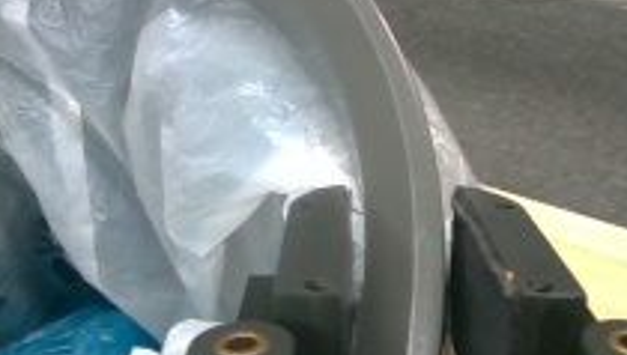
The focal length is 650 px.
**Question:** Is point (x=595, y=126) less than 3 metres away from where the picture was taken? (yes/no)
**Answer:** yes

**Question:** Work out whether point (x=437, y=237) or point (x=31, y=162) is the more distant one.
**Answer:** point (x=31, y=162)

**Question:** Camera-to-point (x=550, y=120) range? [m] Number only.
**Answer:** 1.30

**Question:** Out of point (x=506, y=31) and point (x=619, y=111), which one is the farther away?
**Answer:** point (x=506, y=31)

**Question:** Point (x=535, y=82): more than 0.6 metres from the lens or not? (yes/no)
**Answer:** yes

